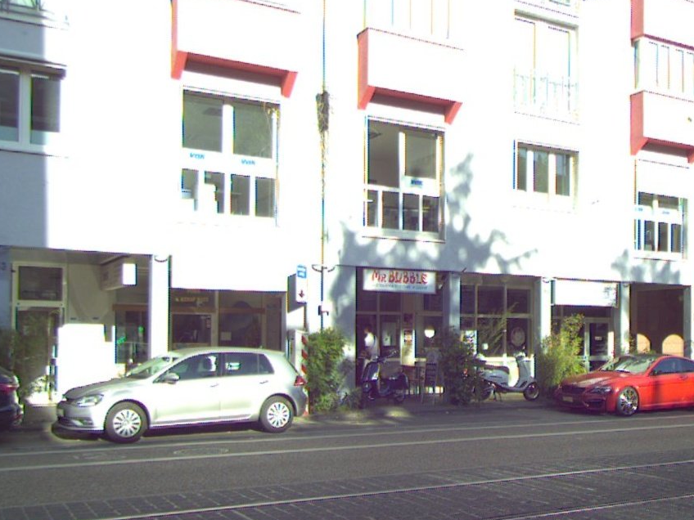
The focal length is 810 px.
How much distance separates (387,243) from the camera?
18.4 meters

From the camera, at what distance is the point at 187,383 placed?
1349cm

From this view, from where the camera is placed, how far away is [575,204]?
21022mm

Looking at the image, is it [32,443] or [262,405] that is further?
[262,405]

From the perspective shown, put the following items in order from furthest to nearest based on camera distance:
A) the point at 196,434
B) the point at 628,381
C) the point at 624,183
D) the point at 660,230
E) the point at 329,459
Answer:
the point at 660,230 → the point at 624,183 → the point at 628,381 → the point at 196,434 → the point at 329,459

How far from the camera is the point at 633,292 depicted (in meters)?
25.8

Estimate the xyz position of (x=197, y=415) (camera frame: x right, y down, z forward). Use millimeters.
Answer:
(-2479, 2506, 13494)

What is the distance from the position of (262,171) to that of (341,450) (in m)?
7.56

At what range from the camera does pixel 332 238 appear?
17.7m

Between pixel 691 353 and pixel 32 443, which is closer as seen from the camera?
pixel 32 443

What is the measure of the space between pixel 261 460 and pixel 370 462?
142 cm

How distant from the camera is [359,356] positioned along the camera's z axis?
1980 centimetres

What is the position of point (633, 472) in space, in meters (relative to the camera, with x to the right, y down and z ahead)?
(3.06, 2.17, 8.27)

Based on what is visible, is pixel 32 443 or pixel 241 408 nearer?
pixel 32 443

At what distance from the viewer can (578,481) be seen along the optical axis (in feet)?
26.2

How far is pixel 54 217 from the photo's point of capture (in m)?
15.2

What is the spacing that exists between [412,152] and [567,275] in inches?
206

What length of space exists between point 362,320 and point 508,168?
648 centimetres

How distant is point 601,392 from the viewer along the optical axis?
57.8ft

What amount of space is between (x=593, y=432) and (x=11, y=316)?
480 inches

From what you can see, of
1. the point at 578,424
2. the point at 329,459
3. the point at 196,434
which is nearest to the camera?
the point at 329,459

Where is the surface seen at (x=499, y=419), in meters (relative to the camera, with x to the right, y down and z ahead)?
(3.17, 3.16, 16.35)

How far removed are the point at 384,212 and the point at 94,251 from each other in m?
6.84
